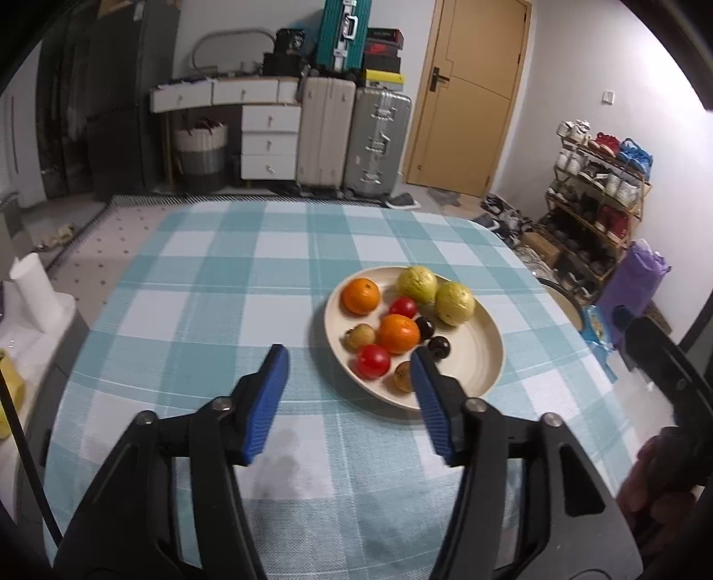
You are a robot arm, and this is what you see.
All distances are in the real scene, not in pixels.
Pixel x=217, y=282 and pixel x=554, y=227 sit about 194 cm from each other.
Relative to the camera, pixel x=554, y=227 sits at a depth of 145 cm.
The straight-line distance between pixel x=298, y=96 and pixel x=570, y=372 is 180 cm.
Seen from the camera, pixel x=217, y=282 lies at a depth of 32 cm.
